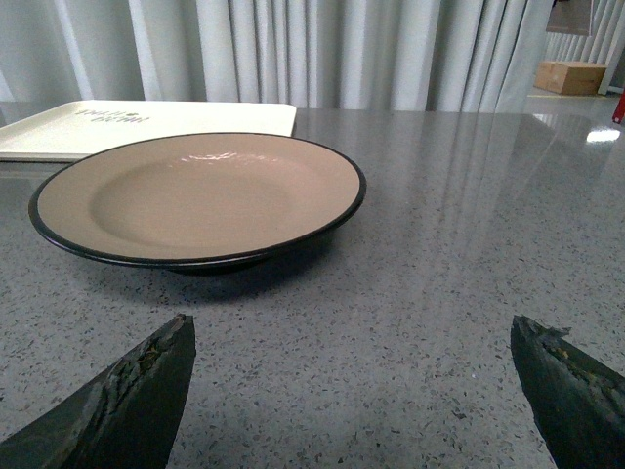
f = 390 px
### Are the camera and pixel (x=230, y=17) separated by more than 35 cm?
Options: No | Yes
Yes

